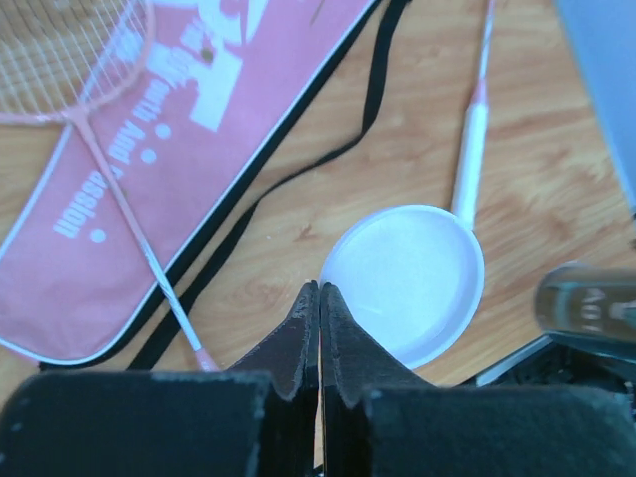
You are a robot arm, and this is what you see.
Comparing the surface at (216, 91) and the surface at (429, 101), the more distant object is the surface at (429, 101).
Looking through the camera, the surface at (370, 264) is about 5.7 in away.
The surface at (514, 241) sits 20.6 in from the camera.
The camera is separated from the surface at (460, 28) by 21.7 in.
Relative to the camera, the surface at (418, 338) sits at a depth of 5.8 in.
The surface at (541, 61) appears at a camera distance of 23.8 in.
Going straight from the surface at (429, 101) to the surface at (460, 28) covers 5.0 in.
